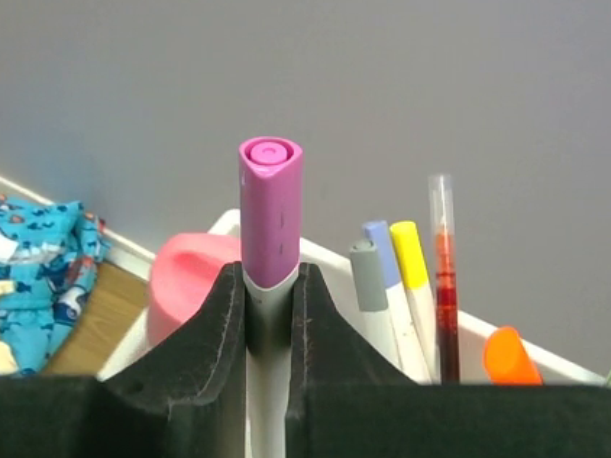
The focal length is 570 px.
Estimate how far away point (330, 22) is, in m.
0.398
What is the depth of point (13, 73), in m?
0.560
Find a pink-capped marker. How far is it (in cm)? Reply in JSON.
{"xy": [270, 160], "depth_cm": 10.3}
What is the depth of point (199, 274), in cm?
18.5
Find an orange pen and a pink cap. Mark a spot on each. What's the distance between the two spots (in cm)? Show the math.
Orange pen: pixel (507, 363), depth ~ 24.3 cm
Pink cap: pixel (188, 261), depth ~ 18.7 cm
Gap in the image plane ~ 13.5 cm
Depth gap = 24.3 - 18.7 = 5.6 cm
Total distance = sqrt(gap in the image plane**2 + depth gap**2) = sqrt(13.5**2 + 5.6**2) = 14.6 cm
